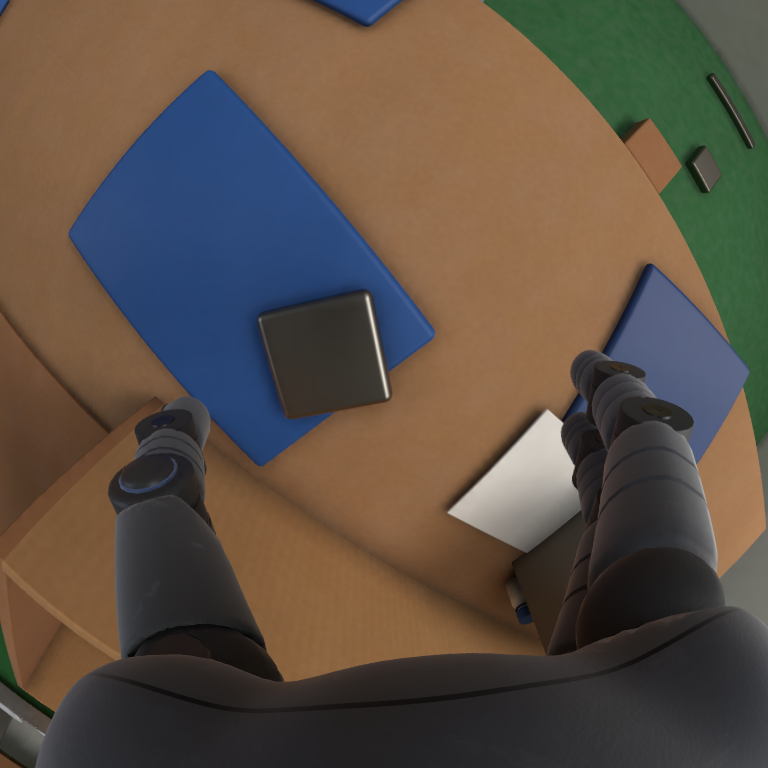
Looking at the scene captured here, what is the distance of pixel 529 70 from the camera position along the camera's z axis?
0.705ft

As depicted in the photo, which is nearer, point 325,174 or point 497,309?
point 325,174

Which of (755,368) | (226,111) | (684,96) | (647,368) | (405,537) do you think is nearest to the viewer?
(226,111)

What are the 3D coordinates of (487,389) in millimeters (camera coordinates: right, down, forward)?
(90, 5, 313)

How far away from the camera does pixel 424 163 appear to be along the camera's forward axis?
24.7cm

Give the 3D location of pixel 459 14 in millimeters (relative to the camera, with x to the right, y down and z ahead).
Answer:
(63, -310, 196)

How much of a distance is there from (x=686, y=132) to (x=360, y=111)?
4.732ft

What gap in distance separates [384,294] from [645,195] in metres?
0.264

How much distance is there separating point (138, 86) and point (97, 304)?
21.1cm

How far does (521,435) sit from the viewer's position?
0.330 m

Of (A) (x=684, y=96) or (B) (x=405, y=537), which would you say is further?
(A) (x=684, y=96)

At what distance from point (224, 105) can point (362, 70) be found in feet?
0.364

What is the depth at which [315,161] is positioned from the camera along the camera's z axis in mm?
244

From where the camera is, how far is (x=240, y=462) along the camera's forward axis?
13.09 inches

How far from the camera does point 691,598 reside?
0.031m

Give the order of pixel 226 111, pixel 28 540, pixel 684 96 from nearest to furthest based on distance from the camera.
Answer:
pixel 28 540 < pixel 226 111 < pixel 684 96

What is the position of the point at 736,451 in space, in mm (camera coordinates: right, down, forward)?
(513, 98, 359)

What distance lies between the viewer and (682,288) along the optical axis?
0.281m

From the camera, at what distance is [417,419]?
0.321 meters

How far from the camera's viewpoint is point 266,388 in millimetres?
293

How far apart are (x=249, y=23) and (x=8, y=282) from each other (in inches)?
14.62

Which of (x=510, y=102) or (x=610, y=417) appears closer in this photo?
(x=610, y=417)

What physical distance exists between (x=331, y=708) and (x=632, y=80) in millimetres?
1542
